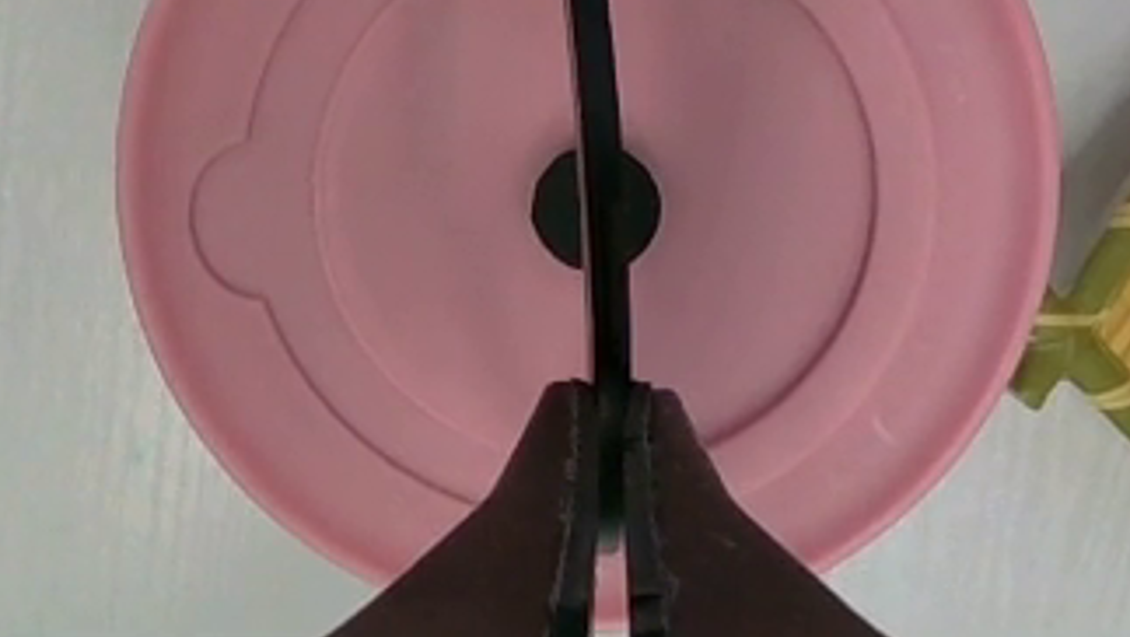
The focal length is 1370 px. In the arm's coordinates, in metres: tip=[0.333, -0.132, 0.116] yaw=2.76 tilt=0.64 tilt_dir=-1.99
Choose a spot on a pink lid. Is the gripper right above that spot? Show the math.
Pink lid: pixel (344, 96)
Where the gripper would land: (614, 228)
Error right in the image ≈ -0.037 m
Error up in the image ≈ 0.031 m
Image right, in the arm's axes = (cos(yaw), sin(yaw)) = (cos(2.76), sin(2.76)) = (-0.928, 0.372)
Image up, in the arm's axes = (-sin(yaw), cos(yaw)) = (-0.372, -0.928)
Move = error right * image right + error up * image up = -0.037 * (-0.928, 0.372) + 0.031 * (-0.372, -0.928) = (0.023, -0.043) m
Goal = tip + move = (0.333, -0.132) + (0.023, -0.043) = (0.356, -0.175) m
Distance to move = sqrt(0.023^2 + (-0.043)^2) = 0.049 m
Lined up (within 0.02 m)? 0.049 >= 0.02, so no
